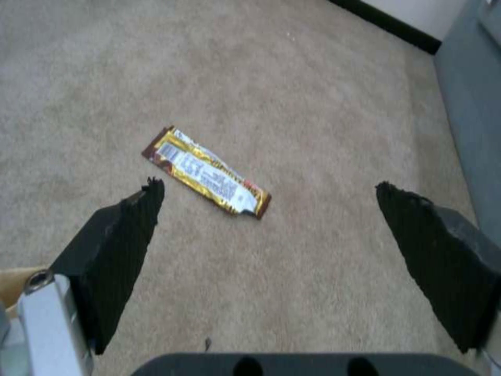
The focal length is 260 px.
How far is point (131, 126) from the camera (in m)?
0.439
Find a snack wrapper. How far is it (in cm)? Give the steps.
Pixel: (187, 161)
Endpoints: (154, 138), (263, 213)
Apparent span = √((263 − 154)² + (213 − 138)²) = 132 px
True span ≈ 20.7 cm
Distance from the camera = focal length × true span / apparent span = 260 × 20.7 / 132 = 40.8 cm
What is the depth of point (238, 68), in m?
0.637
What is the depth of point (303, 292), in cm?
35.2
